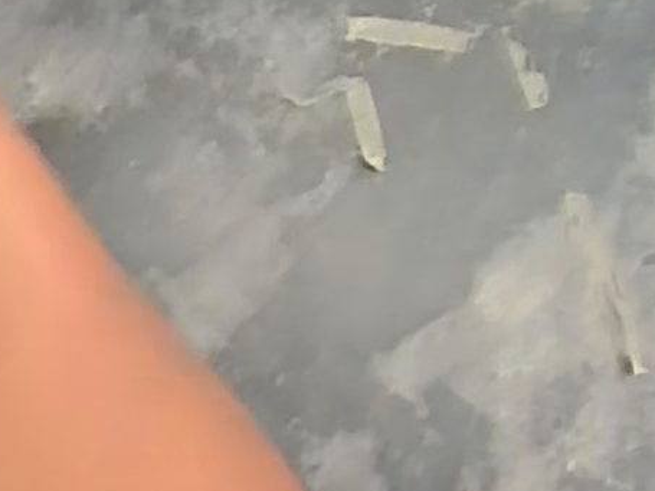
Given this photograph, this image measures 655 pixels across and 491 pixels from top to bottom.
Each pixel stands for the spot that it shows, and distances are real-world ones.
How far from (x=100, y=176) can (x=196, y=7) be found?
4.23 inches

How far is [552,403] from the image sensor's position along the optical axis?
62.6 centimetres

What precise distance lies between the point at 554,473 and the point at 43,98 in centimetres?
35.2

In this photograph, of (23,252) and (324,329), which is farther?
(324,329)

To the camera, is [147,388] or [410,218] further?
[410,218]

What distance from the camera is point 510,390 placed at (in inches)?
24.49

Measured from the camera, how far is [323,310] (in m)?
0.61

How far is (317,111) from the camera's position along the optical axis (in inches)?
24.31

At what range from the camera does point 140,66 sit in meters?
0.61

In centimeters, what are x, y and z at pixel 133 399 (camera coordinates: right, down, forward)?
(-4.7, 3.7, 26.9)

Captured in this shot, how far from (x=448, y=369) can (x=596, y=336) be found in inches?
3.57

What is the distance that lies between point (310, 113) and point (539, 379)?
199 mm

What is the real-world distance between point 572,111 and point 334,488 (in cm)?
25.4

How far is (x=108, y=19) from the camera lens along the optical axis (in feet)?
2.00

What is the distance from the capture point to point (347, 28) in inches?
24.56

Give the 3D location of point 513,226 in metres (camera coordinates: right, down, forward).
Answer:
(0.107, -0.011, 0.633)

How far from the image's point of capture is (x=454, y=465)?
2.022 ft

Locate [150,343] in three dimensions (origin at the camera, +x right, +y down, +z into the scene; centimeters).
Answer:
(-4.5, 2.5, 28.0)

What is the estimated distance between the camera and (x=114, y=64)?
23.91 inches

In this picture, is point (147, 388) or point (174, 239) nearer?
point (147, 388)

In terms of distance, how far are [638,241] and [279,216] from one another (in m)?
0.21
